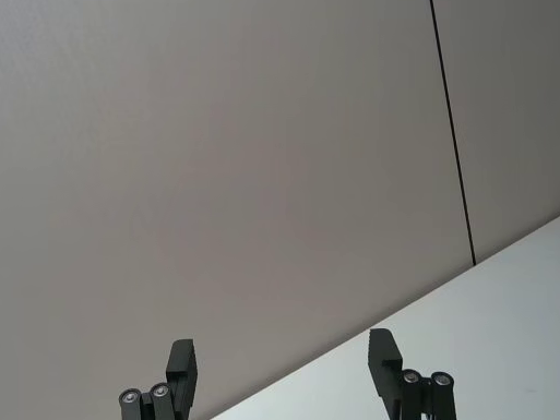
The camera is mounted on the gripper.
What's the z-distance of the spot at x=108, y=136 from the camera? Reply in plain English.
Looking through the camera, the spot at x=108, y=136 is about 13.5 inches away.
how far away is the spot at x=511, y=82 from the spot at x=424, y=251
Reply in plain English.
The direct distance between the spot at x=424, y=251 and the spot at x=511, y=82 works out to 9.7 inches.
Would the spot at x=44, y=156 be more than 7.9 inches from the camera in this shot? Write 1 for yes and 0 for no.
1
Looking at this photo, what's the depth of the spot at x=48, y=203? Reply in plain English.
The photo places the spot at x=48, y=203 at a depth of 13.0 inches.
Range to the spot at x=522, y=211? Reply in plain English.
Along the camera's viewing axis, the spot at x=522, y=211 is 24.4 inches out.
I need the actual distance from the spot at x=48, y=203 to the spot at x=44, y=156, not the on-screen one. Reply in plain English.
The distance from the spot at x=48, y=203 to the spot at x=44, y=156 is 1.5 inches.
